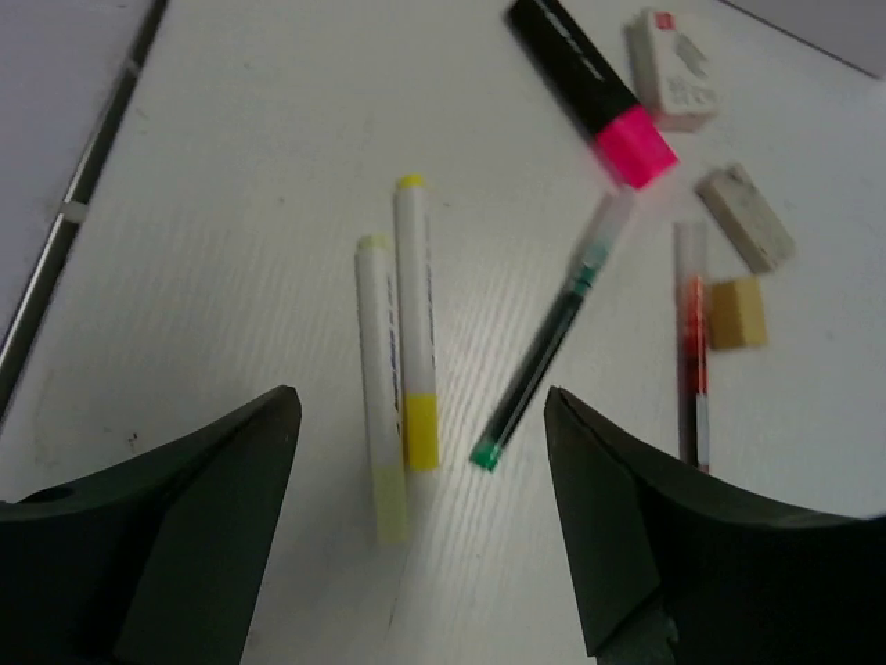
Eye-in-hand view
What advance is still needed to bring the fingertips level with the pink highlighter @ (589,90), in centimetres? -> ~16.1 centimetres
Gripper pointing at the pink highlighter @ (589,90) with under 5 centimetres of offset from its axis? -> Nope
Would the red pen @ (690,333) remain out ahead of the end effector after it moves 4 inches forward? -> Nope
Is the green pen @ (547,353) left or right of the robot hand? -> Right
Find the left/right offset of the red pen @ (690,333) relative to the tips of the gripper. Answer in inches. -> Right: 4.7 inches
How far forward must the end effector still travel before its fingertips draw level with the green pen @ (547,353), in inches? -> ~2.4 inches
